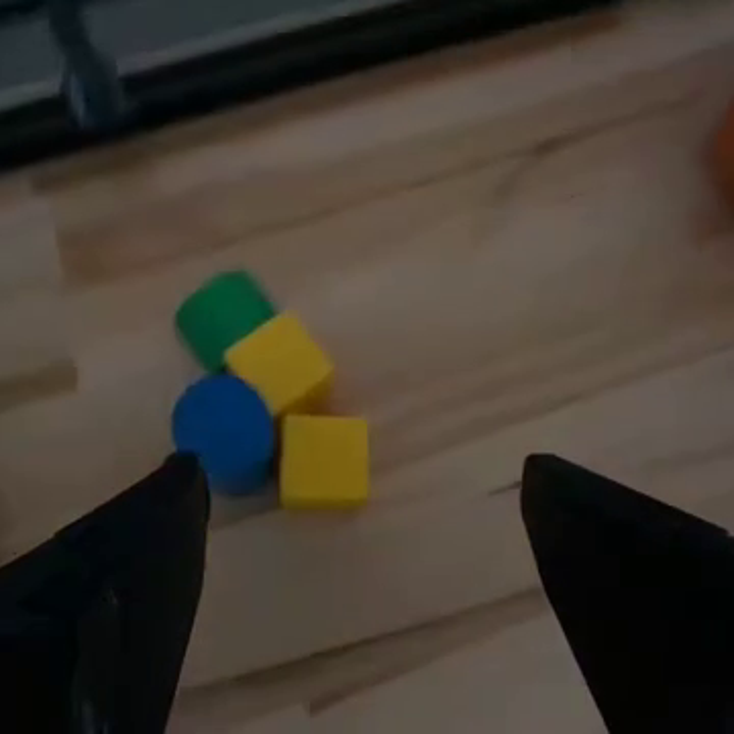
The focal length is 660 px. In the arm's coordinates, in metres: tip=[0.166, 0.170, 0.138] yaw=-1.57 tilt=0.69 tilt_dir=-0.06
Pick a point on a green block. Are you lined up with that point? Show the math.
Green block: at (225, 308)
Where the gripper would land if it went straight down: (327, 553)
Error right in the image ≈ -0.038 m
Error up in the image ≈ 0.083 m
Image right, in the arm's axes = (cos(yaw), sin(yaw)) = (cos(-1.57), sin(-1.57)) = (0.001, -1.000)
Image up, in the arm's axes = (-sin(yaw), cos(yaw)) = (1.000, 0.001)
Move = error right × image right + error up × image up = -0.038 × (0.001, -1.000) + 0.083 × (1.000, 0.001) = (0.083, 0.038) m
New position = tip + move = (0.166, 0.170) + (0.083, 0.038) = (0.249, 0.208) m
Length of the move = √(0.083² + 0.038²) = 0.091 m
Lined up (within 0.02 m)? 0.091 ≥ 0.02, so no
